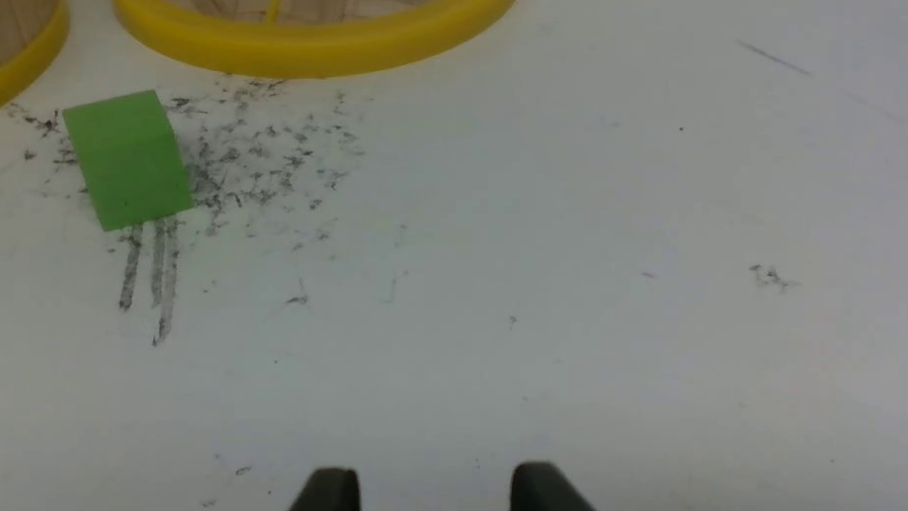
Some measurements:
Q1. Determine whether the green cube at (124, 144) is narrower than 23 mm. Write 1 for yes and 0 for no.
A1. 0

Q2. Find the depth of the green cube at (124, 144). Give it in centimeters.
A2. Around 32 cm.

